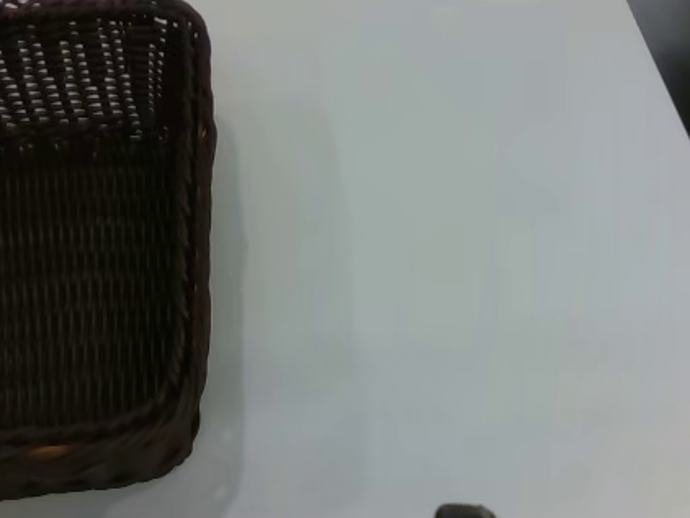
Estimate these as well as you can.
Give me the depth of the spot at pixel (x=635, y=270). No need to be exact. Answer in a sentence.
The camera sees the spot at pixel (x=635, y=270) at a depth of 587 mm.
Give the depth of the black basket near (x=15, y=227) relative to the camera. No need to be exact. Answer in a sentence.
The black basket near (x=15, y=227) has a depth from the camera of 605 mm.
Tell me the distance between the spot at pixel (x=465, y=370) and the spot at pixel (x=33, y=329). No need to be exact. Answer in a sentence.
The estimated distance from the spot at pixel (x=33, y=329) to the spot at pixel (x=465, y=370) is 243 mm.
